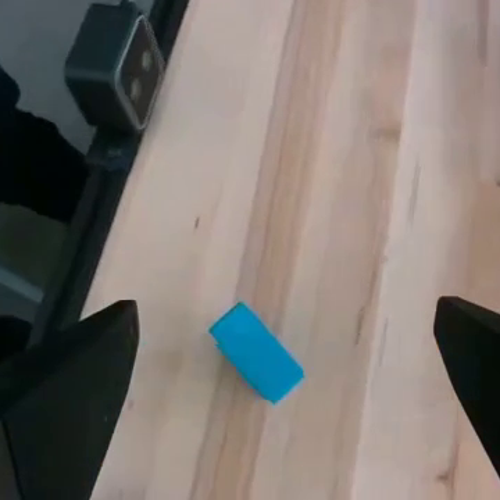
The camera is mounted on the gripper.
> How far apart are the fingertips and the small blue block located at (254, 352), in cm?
Roughly 5.4 cm
